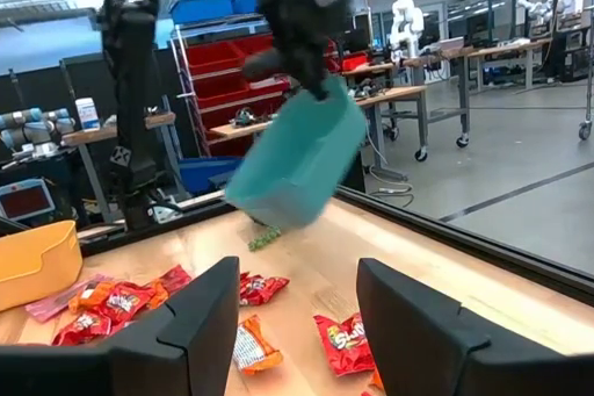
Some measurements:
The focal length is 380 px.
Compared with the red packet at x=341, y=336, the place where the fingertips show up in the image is higher.
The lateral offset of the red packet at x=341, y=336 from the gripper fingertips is 5.8 cm to the right.
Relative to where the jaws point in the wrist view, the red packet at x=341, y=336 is 17.3 cm down.
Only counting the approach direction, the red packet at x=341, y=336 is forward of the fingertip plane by 17.7 cm.
